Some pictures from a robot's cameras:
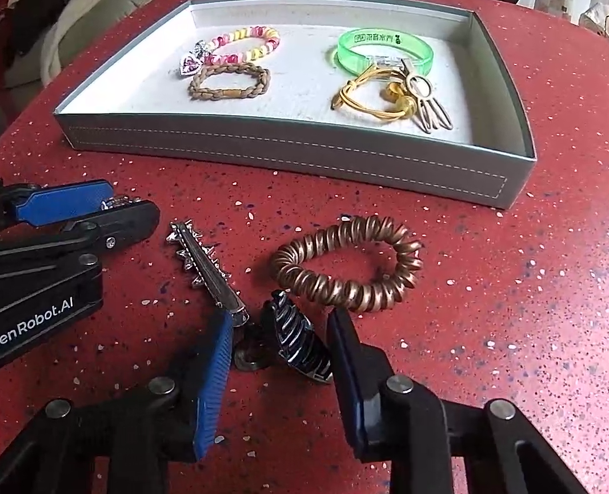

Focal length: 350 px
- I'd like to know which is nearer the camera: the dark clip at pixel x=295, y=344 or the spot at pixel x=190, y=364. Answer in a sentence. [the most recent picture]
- The nearer one is the spot at pixel x=190, y=364.
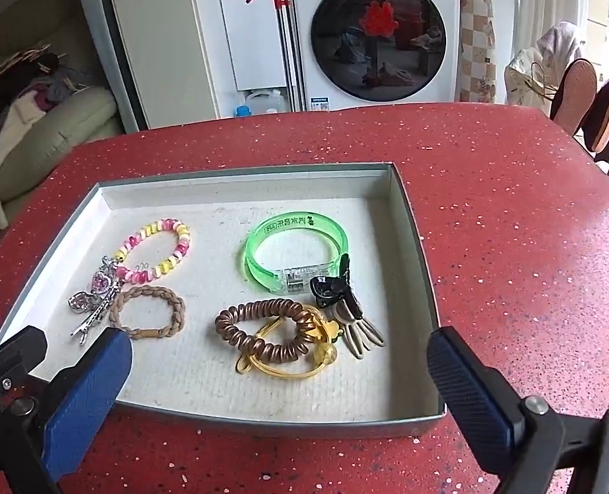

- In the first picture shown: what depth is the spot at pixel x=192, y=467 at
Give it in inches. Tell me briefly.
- Roughly 4.2 in from the viewpoint.
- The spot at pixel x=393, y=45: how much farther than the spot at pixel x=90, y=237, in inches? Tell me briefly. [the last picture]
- by 31.0 in
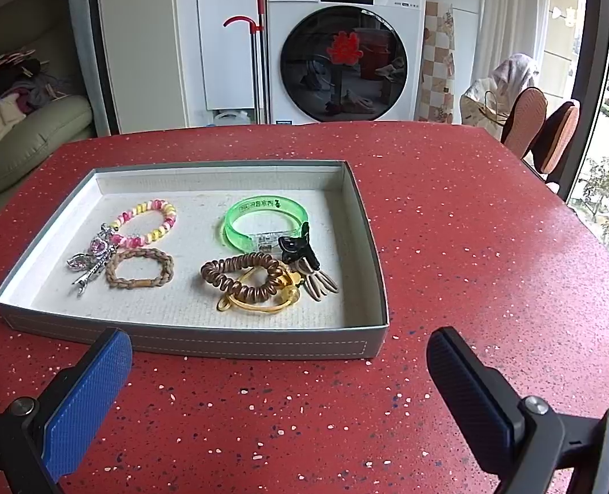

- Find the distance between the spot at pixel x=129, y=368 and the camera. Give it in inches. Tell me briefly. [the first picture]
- Approximately 5.1 in.
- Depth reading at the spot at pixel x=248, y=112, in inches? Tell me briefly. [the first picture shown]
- Approximately 8.3 in.
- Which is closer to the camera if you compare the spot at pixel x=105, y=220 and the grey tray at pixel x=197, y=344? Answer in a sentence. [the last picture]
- The grey tray at pixel x=197, y=344 is in front.
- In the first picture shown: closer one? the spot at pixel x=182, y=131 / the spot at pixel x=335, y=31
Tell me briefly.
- Should be the spot at pixel x=182, y=131.
